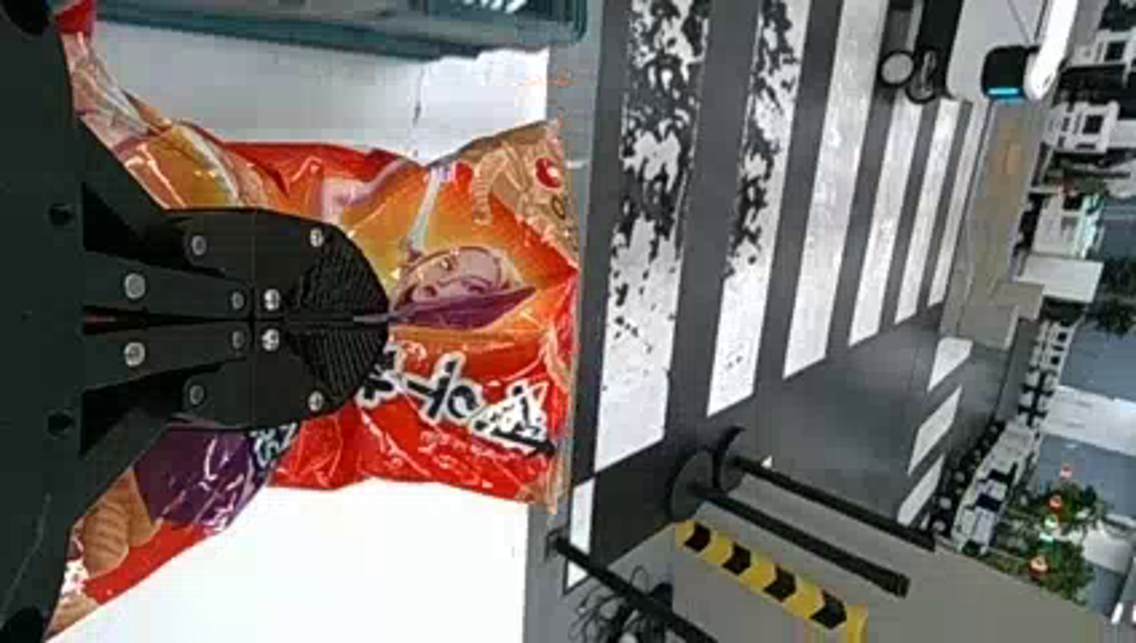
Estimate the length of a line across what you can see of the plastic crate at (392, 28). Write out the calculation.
Actual span: about 24.3 cm
Opposite edges: (167, 29), (585, 29)
Span in the image = 585 - 167 = 418 px
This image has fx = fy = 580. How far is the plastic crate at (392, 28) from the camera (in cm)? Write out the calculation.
Distance from the camera = focal length * actual span / span in the image = 580 * 24.3 / 418 = 33.7 cm
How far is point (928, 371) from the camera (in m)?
5.596
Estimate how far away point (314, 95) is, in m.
0.404
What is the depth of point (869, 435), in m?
4.601
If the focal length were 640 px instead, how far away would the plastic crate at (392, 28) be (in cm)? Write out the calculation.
Distance from the camera = focal length * actual span / span in the image = 640 * 24.3 / 418 = 37.2 cm
